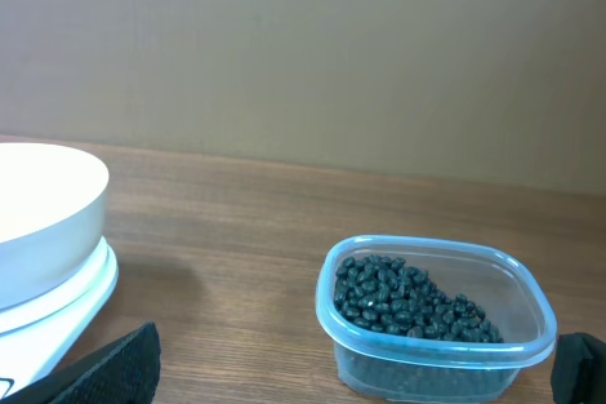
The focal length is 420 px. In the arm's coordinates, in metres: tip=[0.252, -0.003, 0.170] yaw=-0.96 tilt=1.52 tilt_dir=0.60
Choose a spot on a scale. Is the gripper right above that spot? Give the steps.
Scale: at (13, 341)
Going straight down, the gripper lands: below the image
Error right in the image ≈ -0.213 m
Error up in the image ≈ 0.127 m
Image right, in the arm's axes = (cos(yaw), sin(yaw)) = (cos(-0.96), sin(-0.96)) = (0.574, -0.819)
Image up, in the arm's axes = (-sin(yaw), cos(yaw)) = (0.819, 0.574)
Move = error right × image right + error up × image up = -0.213 × (0.574, -0.819) + 0.127 × (0.819, 0.574) = (-0.018, 0.247) m
Goal = tip + move = (0.252, -0.003) + (-0.018, 0.247) = (0.234, 0.244) m
Distance to move = √((-0.018)² + 0.247²) = 0.248 m
Lined up (within 0.02 m)? 0.248 ≥ 0.02, so no
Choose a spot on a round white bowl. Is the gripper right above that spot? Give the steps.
Round white bowl: at (30, 186)
Going straight down, the gripper lands: below the image
Error right in the image ≈ -0.278 m
Error up in the image ≈ 0.251 m
Image right, in the arm's axes = (cos(yaw), sin(yaw)) = (cos(-0.96), sin(-0.96)) = (0.574, -0.819)
Image up, in the arm's axes = (-sin(yaw), cos(yaw)) = (0.819, 0.574)
Move = error right × image right + error up × image up = -0.278 × (0.574, -0.819) + 0.251 × (0.819, 0.574) = (0.046, 0.372) m
Goal = tip + move = (0.252, -0.003) + (0.046, 0.372) = (0.298, 0.369) m
Distance to move = √(0.046² + 0.372²) = 0.375 m
Lined up (within 0.02 m)? 0.375 ≥ 0.02, so no
